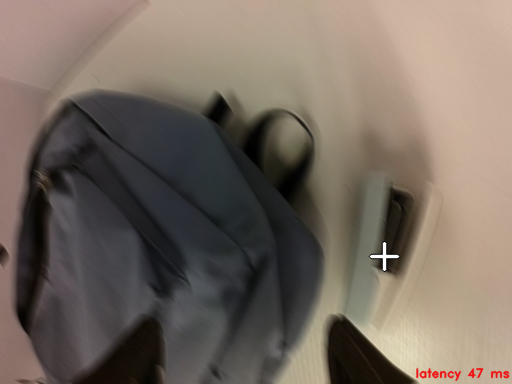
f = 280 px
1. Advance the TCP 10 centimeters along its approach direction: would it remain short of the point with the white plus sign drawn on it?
no
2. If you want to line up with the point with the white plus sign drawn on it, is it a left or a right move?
Right for the point with the white plus sign drawn on it.
